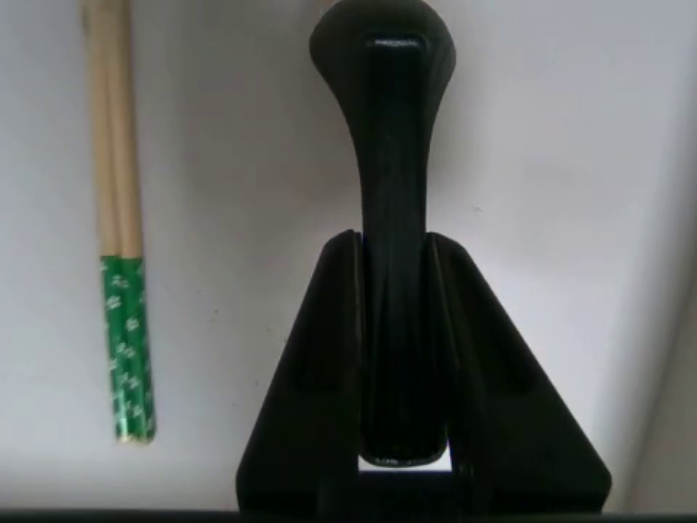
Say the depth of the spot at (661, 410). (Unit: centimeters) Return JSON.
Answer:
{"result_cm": 21.0}
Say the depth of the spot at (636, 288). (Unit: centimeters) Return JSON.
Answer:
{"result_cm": 20.6}
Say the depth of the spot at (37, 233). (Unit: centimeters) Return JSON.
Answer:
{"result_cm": 19.1}
